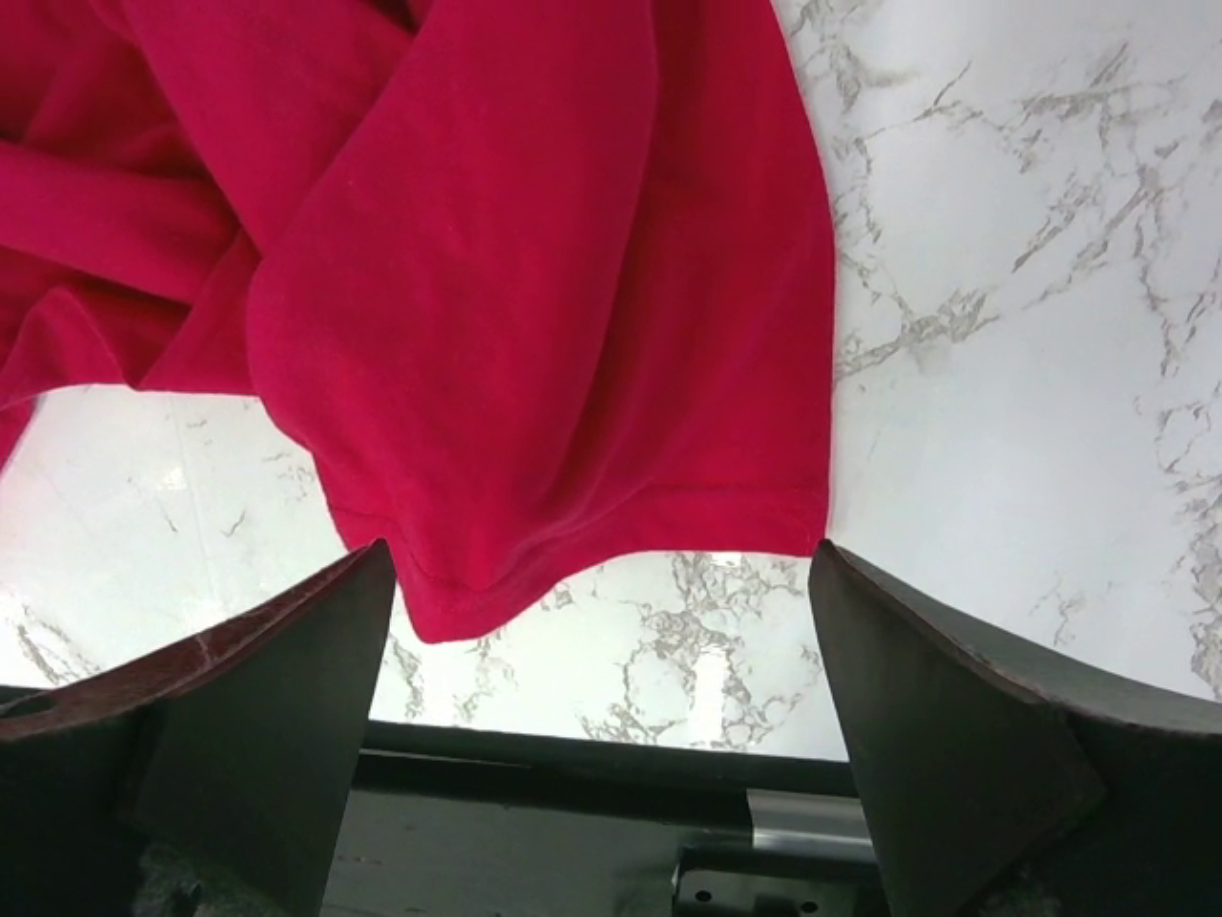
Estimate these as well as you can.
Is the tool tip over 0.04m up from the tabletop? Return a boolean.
true

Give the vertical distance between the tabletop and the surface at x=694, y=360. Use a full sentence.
Relative to the tabletop, the height of the surface at x=694, y=360 is 0.024m.

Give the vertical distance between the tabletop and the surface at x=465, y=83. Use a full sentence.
The surface at x=465, y=83 is 0.039m above the tabletop.

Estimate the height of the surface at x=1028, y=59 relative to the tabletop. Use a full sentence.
Relative to the tabletop, the height of the surface at x=1028, y=59 is 0.000m.

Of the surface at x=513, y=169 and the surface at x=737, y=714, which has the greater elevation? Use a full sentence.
Of the surface at x=513, y=169 and the surface at x=737, y=714, the surface at x=513, y=169 is higher.

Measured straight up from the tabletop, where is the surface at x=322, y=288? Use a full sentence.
Relative to the tabletop, the height of the surface at x=322, y=288 is 0.042m.

